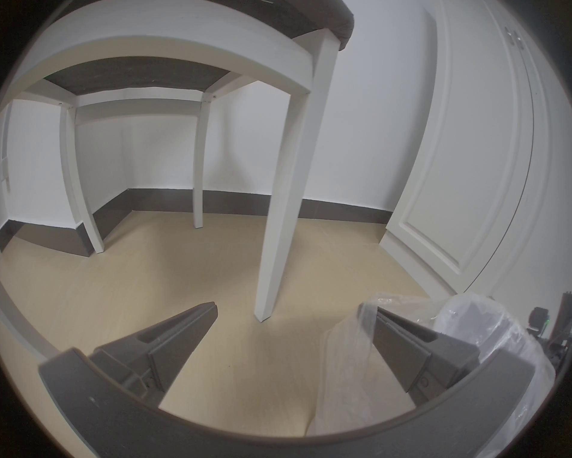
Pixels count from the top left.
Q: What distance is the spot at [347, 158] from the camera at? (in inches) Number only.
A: 24.4
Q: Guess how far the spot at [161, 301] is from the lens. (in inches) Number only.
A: 9.3
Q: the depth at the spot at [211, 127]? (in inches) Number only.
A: 16.7
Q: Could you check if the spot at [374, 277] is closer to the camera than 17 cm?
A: No.
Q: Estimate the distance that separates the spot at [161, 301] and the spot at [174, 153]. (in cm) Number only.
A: 46.9
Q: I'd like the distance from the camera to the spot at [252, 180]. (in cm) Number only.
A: 56.7
